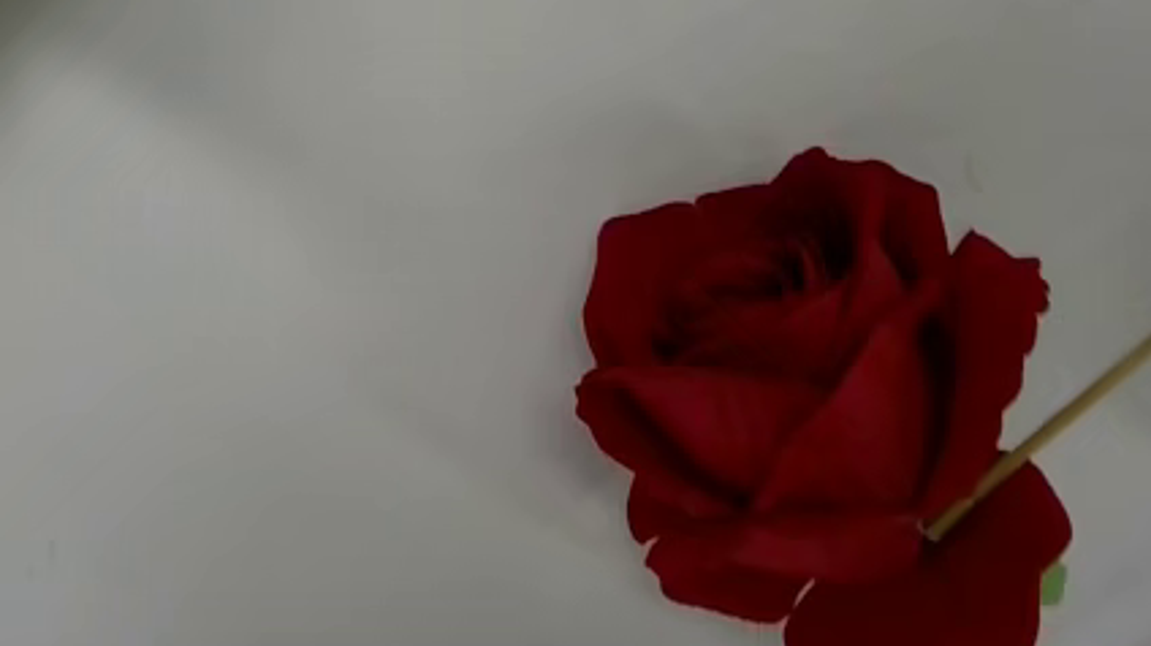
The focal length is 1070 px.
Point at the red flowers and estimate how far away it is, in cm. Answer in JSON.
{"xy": [815, 408], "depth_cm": 15.5}
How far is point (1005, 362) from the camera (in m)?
0.17
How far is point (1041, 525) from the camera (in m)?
0.17
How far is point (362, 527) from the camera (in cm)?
22.2
